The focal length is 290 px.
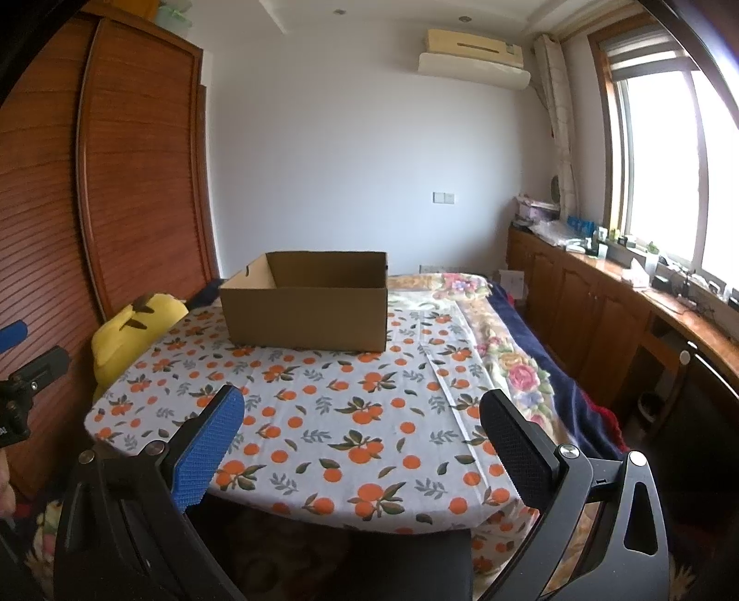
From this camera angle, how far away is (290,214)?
216.2cm

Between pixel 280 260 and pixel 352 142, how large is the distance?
1667 mm

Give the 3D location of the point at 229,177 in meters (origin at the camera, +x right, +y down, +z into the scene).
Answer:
(-1.112, -1.081, 2.036)

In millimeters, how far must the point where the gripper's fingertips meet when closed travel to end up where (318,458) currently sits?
228

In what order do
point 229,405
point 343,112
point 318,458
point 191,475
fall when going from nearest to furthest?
point 191,475, point 229,405, point 318,458, point 343,112

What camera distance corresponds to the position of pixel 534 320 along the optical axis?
1.75 metres

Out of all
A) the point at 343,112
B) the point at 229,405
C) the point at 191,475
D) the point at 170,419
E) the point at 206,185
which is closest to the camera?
the point at 191,475

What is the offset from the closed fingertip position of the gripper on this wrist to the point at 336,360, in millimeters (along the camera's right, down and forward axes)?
(-46, 56, 353)

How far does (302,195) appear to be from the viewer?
2093 mm

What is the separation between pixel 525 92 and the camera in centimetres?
156.5

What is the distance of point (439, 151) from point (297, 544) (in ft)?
7.63

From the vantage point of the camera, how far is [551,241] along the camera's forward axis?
4.892ft

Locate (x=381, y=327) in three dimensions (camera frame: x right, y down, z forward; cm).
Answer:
(3.3, 3.6, 47.8)

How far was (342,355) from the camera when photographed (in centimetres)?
49.7

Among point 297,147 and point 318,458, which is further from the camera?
point 297,147

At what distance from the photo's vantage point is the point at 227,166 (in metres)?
1.99

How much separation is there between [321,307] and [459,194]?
196.6 cm

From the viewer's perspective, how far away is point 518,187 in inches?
76.25

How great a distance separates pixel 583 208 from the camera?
1493mm

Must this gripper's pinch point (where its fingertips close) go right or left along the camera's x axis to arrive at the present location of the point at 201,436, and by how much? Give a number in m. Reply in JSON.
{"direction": "left", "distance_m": 0.052}

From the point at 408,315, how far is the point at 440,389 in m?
0.25

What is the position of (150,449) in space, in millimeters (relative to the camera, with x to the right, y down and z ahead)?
(-65, 44, 61)

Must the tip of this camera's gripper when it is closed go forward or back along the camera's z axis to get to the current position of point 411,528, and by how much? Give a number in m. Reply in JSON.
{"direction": "forward", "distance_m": 0.098}

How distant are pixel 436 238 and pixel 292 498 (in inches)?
85.85

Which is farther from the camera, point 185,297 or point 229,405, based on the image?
point 185,297

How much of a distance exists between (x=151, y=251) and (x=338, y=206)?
1.50 meters

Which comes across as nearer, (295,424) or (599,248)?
(295,424)
